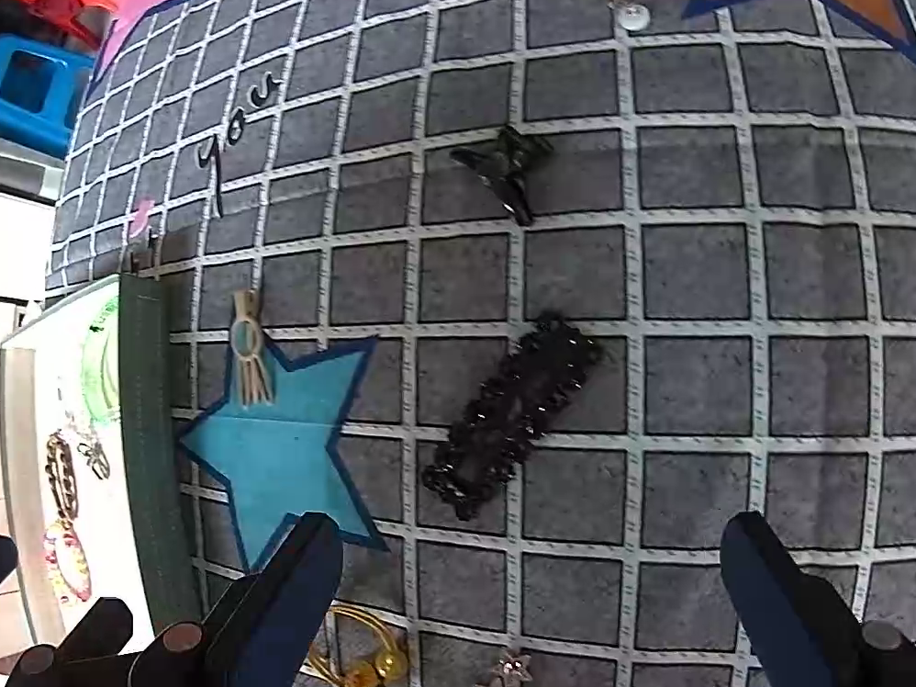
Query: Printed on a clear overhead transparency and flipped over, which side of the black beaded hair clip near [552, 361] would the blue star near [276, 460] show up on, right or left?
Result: Right
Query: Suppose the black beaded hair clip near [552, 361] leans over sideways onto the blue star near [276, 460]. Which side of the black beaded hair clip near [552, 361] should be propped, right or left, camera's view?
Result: Left
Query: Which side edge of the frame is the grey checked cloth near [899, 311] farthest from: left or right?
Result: Left
